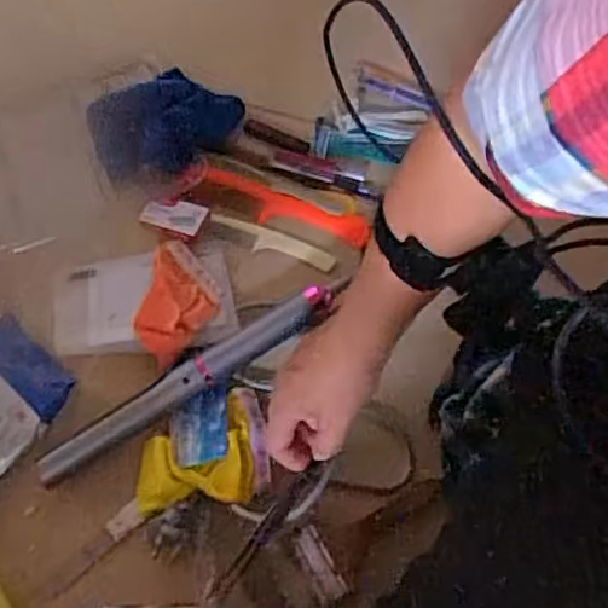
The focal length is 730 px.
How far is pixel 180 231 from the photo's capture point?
29.77 inches

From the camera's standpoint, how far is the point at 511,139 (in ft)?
1.052

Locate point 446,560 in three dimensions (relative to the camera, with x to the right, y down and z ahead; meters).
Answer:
(0.117, 0.207, 0.641)

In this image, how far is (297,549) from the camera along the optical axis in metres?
0.642

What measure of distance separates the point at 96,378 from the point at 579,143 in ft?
1.754

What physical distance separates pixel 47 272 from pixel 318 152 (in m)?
0.320

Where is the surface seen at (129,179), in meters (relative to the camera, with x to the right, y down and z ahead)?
(-0.190, -0.137, 0.781)

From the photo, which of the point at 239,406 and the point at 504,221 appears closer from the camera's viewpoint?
the point at 504,221

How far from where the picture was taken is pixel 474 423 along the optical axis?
2.206ft

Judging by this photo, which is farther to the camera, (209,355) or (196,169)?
(196,169)

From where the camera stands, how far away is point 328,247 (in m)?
0.775

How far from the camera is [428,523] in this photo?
0.653 m

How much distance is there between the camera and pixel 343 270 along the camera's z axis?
76.8cm

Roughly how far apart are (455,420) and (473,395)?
2.7 cm

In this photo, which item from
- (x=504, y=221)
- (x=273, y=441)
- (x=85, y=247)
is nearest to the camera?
(x=504, y=221)

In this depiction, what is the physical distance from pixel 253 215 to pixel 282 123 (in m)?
0.139

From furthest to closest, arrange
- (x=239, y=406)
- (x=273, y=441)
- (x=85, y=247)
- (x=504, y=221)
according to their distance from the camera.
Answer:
(x=85, y=247) → (x=239, y=406) → (x=273, y=441) → (x=504, y=221)

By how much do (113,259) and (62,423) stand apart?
18.0 centimetres

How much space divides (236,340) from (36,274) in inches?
8.89

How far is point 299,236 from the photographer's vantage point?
0.780 meters

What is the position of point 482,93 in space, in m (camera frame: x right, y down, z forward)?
(0.085, -0.101, 0.341)

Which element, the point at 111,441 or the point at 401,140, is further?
the point at 401,140

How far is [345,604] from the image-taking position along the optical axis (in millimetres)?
628
